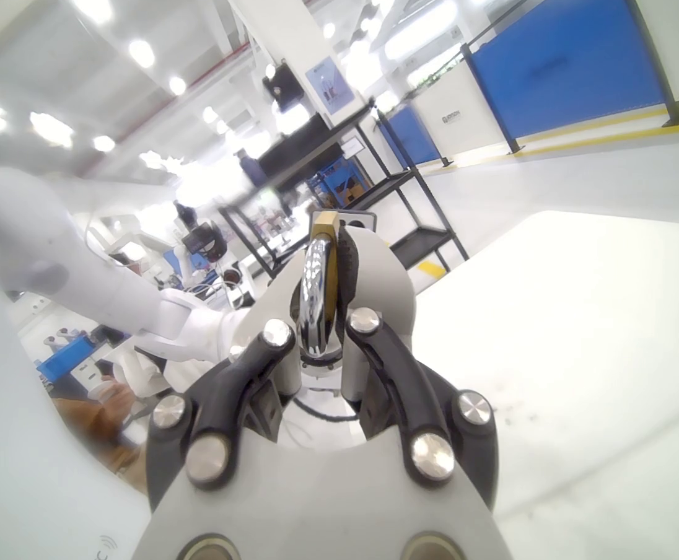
[request] Estimate depth: pixel x=197, y=77.
[reply] about 3.8 metres
[request] Depth-wise, pixel x=497, y=77 or pixel x=77, y=119: which comes first?
[reply] pixel x=497, y=77
[request] What is the depth value of pixel x=438, y=45?
[reply] about 4.1 metres
[request] Please tell me the depth of pixel x=413, y=103 as seen from the camera.
[reply] about 3.9 metres
[request] How far into the scene is pixel x=591, y=149, counting from the camera?
[reply] about 2.0 metres
[request] Find the depth of pixel x=427, y=105.
[reply] about 3.7 metres
